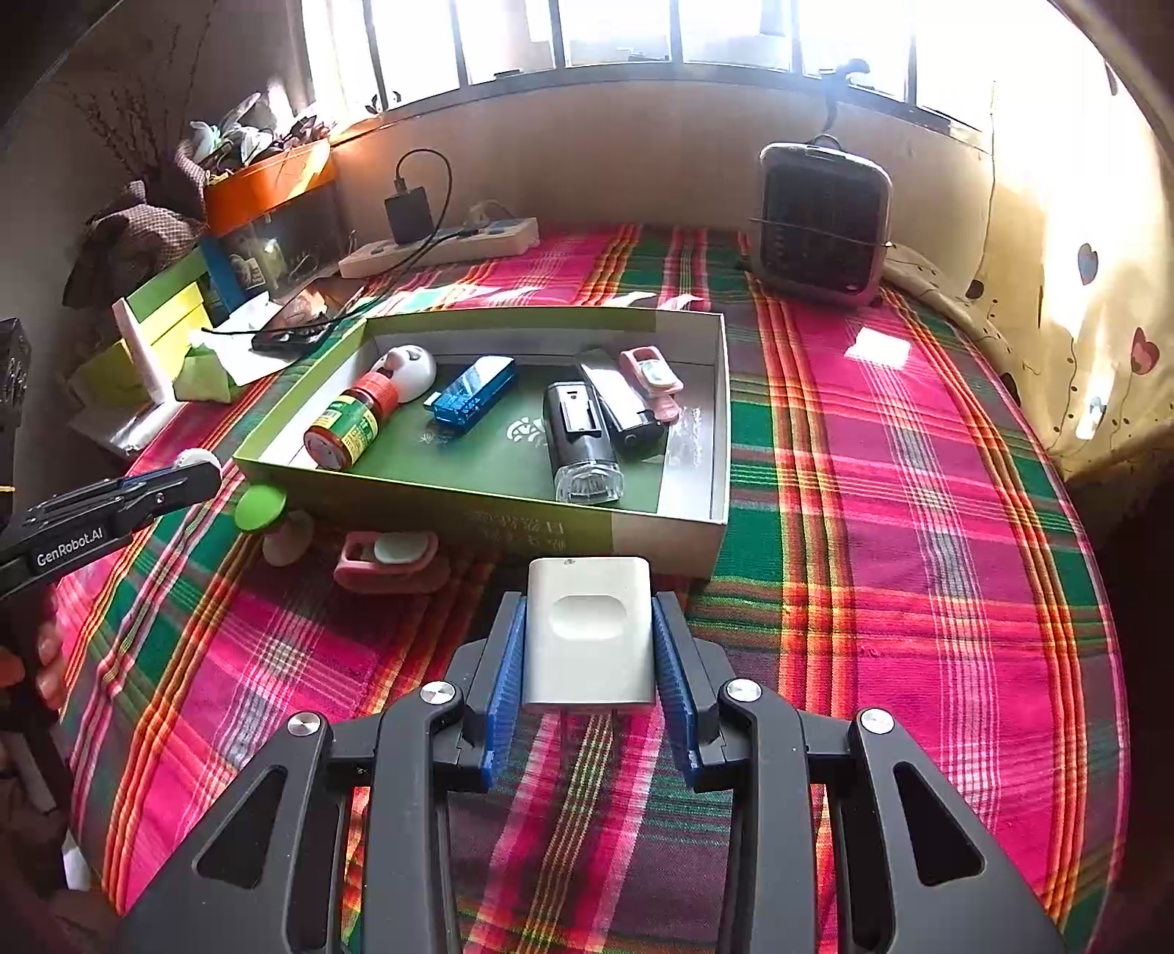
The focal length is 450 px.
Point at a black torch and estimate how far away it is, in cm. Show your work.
Location: (580, 440)
Edge pixels: (548, 448), (612, 439)
Apparent size = sqrt((612 - 548)**2 + (448 - 439)**2) = 65 px
Actual size ~ 2.8 cm
Depth = focal length * actual size / apparent size = 450 * 2.8 / 65 = 19.4 cm
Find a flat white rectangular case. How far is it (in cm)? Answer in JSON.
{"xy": [588, 635], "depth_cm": 10.7}
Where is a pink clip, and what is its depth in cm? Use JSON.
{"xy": [652, 374], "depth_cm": 21.5}
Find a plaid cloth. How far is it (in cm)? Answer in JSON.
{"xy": [880, 477], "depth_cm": 19.0}
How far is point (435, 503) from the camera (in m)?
0.165
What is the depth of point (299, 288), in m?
0.518
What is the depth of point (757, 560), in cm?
16.8
